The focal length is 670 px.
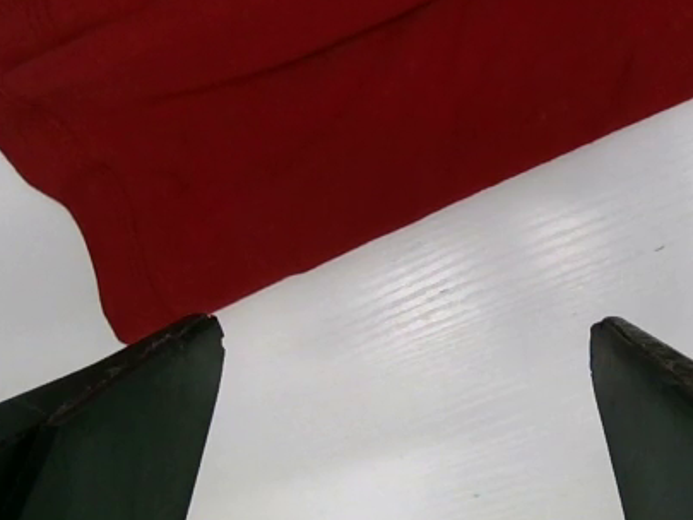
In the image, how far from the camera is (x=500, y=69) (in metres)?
0.211

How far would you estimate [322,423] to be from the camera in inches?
10.85

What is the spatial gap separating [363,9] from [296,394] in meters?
0.149

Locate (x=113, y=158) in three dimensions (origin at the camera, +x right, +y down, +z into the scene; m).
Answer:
(-0.082, -0.036, 0.249)

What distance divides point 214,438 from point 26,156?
13.2 centimetres

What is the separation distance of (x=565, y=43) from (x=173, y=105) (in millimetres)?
133

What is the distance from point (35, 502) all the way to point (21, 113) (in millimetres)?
198

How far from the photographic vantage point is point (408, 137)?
0.225 metres

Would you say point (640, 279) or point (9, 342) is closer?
point (640, 279)

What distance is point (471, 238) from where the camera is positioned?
0.237 m

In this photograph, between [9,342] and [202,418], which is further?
[9,342]

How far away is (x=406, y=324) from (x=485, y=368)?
3.5 cm

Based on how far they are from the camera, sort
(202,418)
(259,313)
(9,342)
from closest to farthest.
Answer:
(202,418) < (259,313) < (9,342)

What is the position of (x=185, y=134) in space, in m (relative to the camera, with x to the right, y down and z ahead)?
(-0.055, -0.044, 0.241)

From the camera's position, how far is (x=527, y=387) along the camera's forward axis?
252 millimetres

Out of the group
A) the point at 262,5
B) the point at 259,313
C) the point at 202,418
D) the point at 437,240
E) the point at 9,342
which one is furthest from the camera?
the point at 9,342

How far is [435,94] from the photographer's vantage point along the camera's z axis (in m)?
0.218

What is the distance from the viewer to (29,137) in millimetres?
253

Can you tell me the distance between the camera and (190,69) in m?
0.229

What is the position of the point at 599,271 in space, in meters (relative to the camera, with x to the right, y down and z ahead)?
(0.091, 0.004, 0.231)

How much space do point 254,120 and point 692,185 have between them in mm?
152

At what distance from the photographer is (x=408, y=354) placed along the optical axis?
25.8 centimetres

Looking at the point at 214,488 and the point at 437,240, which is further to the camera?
the point at 214,488
